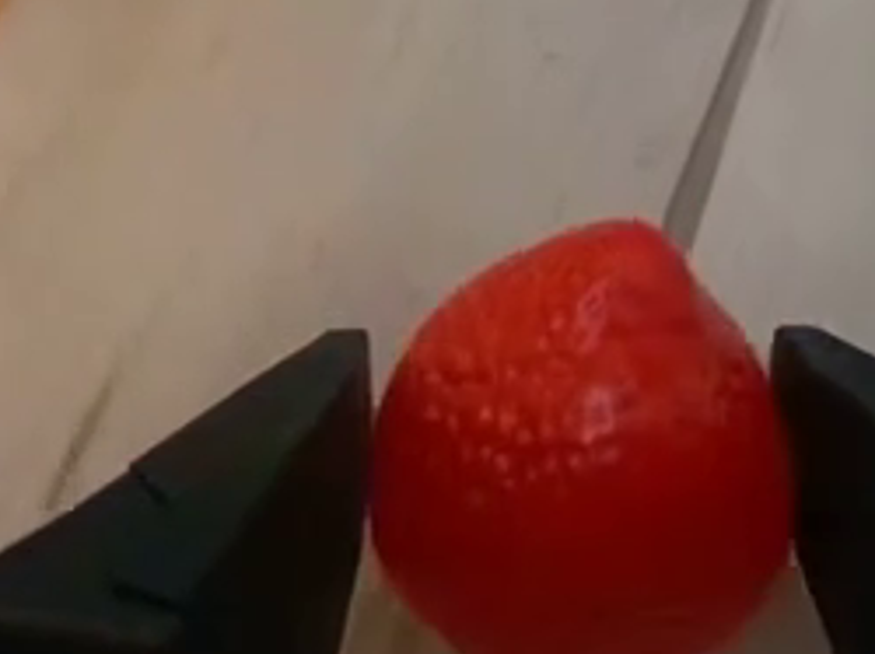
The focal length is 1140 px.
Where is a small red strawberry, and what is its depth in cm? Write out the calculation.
Location: (579, 435)
Edge pixels: (387, 565), (766, 376)
Apparent size = sqrt((766 - 387)^2 + (565 - 376)^2) = 424 px
Physical size ≈ 3.6 cm
Depth = focal length * physical size / apparent size = 1140 * 3.6 / 424 = 9.7 cm
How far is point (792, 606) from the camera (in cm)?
11.0
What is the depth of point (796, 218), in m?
0.122
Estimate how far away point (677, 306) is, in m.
0.098
